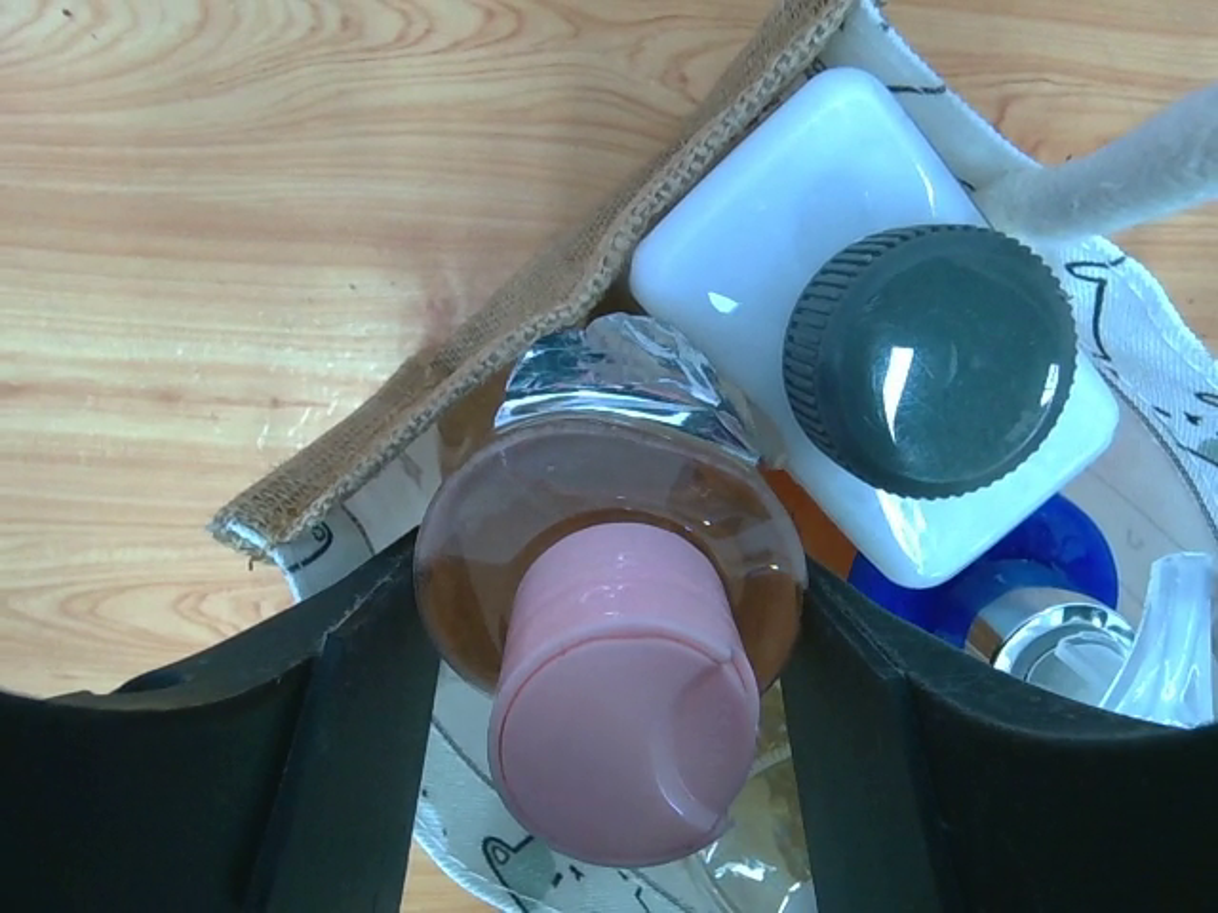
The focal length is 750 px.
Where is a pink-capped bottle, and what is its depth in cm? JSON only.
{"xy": [611, 569], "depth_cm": 9.2}
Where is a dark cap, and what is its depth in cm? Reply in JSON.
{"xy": [927, 352], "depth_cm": 9.1}
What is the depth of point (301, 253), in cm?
25.5
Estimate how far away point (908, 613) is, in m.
0.148
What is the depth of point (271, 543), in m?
0.115
